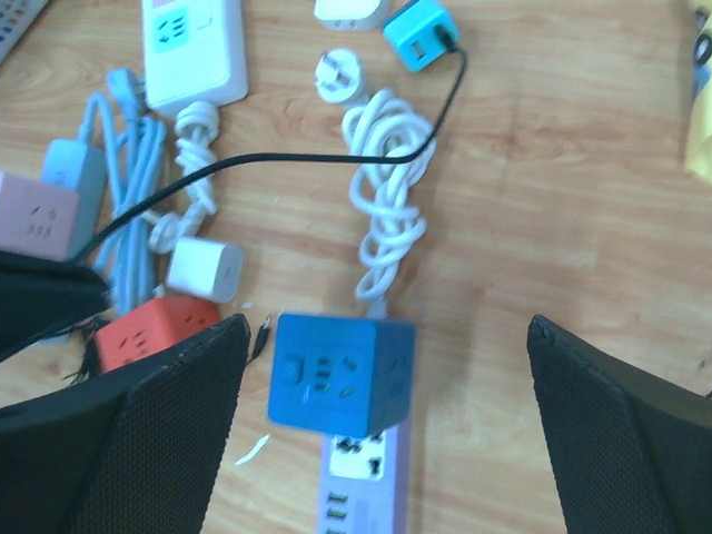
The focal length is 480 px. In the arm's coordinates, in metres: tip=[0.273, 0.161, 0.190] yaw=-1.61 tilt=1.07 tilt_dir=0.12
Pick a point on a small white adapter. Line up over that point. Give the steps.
Small white adapter: at (206, 268)
Where the gripper would land: (473, 341)
Gap right in the picture: about -0.188 m
Gap up in the picture: about 0.052 m
Picture right, in the arm's axes = (cos(yaw), sin(yaw)) = (cos(-1.61), sin(-1.61)) = (-0.039, -0.999)
Picture up, in the arm's axes = (-sin(yaw), cos(yaw)) = (0.999, -0.039)
Move = gap right * picture right + gap up * picture up = -0.188 * (-0.039, -0.999) + 0.052 * (0.999, -0.039) = (0.059, 0.186) m
Target = tip + move = (0.273, 0.161) + (0.059, 0.186) = (0.332, 0.347) m
Length of the move = sqrt(0.059^2 + 0.186^2) = 0.195 m
Lined up already (within 0.02 m)? 0.195 >= 0.02, so no
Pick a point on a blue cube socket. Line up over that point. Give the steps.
Blue cube socket: at (343, 373)
Where the gripper would land: (473, 341)
Gap right in the picture: about -0.051 m
Gap up in the picture: about -0.018 m
Picture right, in the arm's axes = (cos(yaw), sin(yaw)) = (cos(-1.61), sin(-1.61)) = (-0.039, -0.999)
Picture up, in the arm's axes = (-sin(yaw), cos(yaw)) = (0.999, -0.039)
Move = gap right * picture right + gap up * picture up = -0.051 * (-0.039, -0.999) + (-0.018) * (0.999, -0.039) = (-0.016, 0.052) m
Target = tip + move = (0.273, 0.161) + (-0.016, 0.052) = (0.257, 0.213) m
Length of the move = sqrt((-0.016)^2 + 0.052^2) = 0.054 m
Lined up already (within 0.02 m)? 0.054 >= 0.02, so no
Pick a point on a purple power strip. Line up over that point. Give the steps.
Purple power strip: at (367, 490)
Where the gripper would land: (473, 341)
Gap right in the picture: about -0.063 m
Gap up in the picture: about -0.091 m
Picture right, in the arm's axes = (cos(yaw), sin(yaw)) = (cos(-1.61), sin(-1.61)) = (-0.039, -0.999)
Picture up, in the arm's axes = (-sin(yaw), cos(yaw)) = (0.999, -0.039)
Move = gap right * picture right + gap up * picture up = -0.063 * (-0.039, -0.999) + (-0.091) * (0.999, -0.039) = (-0.088, 0.066) m
Target = tip + move = (0.273, 0.161) + (-0.088, 0.066) = (0.185, 0.227) m
Length of the move = sqrt((-0.088)^2 + 0.066^2) = 0.110 m
Lined up already (within 0.02 m)? 0.110 >= 0.02, so no
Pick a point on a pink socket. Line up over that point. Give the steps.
Pink socket: at (10, 213)
Where the gripper would land: (473, 341)
Gap right in the picture: about -0.320 m
Gap up in the picture: about 0.091 m
Picture right, in the arm's axes = (cos(yaw), sin(yaw)) = (cos(-1.61), sin(-1.61)) = (-0.039, -0.999)
Picture up, in the arm's axes = (-sin(yaw), cos(yaw)) = (0.999, -0.039)
Move = gap right * picture right + gap up * picture up = -0.320 * (-0.039, -0.999) + 0.091 * (0.999, -0.039) = (0.103, 0.316) m
Target = tip + move = (0.273, 0.161) + (0.103, 0.316) = (0.376, 0.477) m
Length of the move = sqrt(0.103^2 + 0.316^2) = 0.332 m
Lined up already (within 0.02 m)? 0.332 >= 0.02, so no
